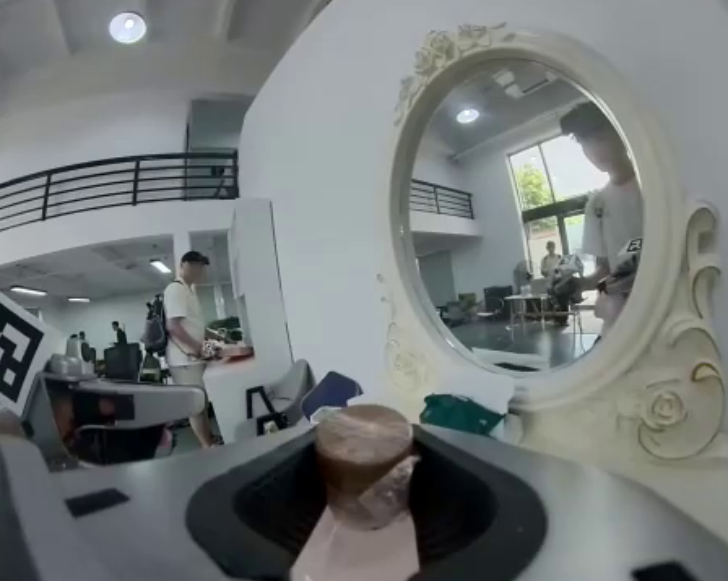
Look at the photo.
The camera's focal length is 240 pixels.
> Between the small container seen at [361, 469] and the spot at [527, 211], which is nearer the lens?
The small container seen at [361, 469]
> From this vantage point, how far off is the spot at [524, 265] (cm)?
35.2 centimeters
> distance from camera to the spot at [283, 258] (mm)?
1500 millimeters
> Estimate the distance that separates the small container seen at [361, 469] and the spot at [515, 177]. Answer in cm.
44.0 centimeters
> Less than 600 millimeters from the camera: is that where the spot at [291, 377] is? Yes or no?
No
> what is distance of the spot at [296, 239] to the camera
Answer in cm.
122.8 centimeters
